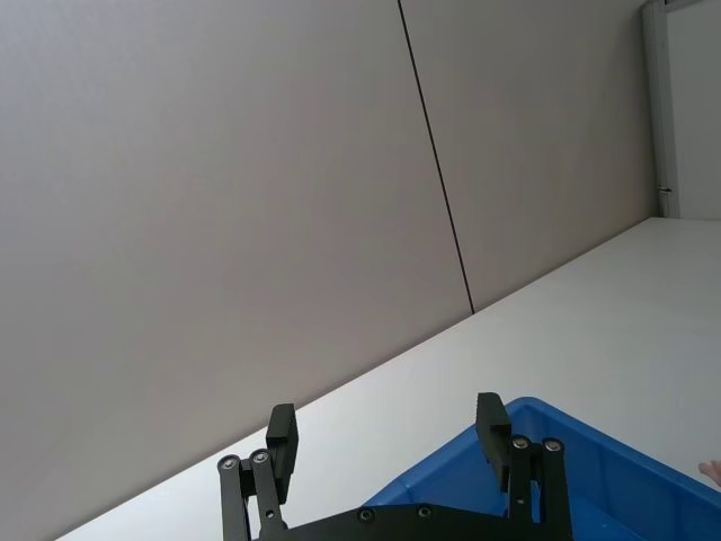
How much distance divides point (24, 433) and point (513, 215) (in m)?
0.642

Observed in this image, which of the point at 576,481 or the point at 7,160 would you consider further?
the point at 7,160

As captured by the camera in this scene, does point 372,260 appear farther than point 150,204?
Yes

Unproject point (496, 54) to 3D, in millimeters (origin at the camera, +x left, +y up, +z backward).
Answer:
(-182, 285, -600)

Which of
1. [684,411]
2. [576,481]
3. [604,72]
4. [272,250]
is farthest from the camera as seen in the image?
[604,72]

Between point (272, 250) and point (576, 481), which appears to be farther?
point (272, 250)

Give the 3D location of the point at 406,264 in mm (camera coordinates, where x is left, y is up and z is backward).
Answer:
(-58, 0, -592)

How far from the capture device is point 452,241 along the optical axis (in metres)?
0.620

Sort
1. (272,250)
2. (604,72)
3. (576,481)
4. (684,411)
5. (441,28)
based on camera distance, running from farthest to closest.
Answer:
1. (604,72)
2. (441,28)
3. (272,250)
4. (684,411)
5. (576,481)

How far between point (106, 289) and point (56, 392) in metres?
0.110

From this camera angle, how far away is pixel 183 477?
47.9 cm

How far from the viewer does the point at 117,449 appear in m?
0.460

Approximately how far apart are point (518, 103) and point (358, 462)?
1.704 ft

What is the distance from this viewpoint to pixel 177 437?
48.7 cm

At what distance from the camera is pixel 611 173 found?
0.734m

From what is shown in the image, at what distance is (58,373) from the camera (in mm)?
425

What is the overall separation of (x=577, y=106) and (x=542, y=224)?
0.617 ft

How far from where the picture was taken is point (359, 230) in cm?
55.3

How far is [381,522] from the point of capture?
11.6 centimetres

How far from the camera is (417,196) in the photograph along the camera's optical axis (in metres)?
0.583

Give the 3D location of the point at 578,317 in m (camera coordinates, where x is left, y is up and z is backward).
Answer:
(-0.275, -0.068, -0.563)

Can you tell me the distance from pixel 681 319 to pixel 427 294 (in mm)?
296

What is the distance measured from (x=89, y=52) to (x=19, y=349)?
0.282 meters
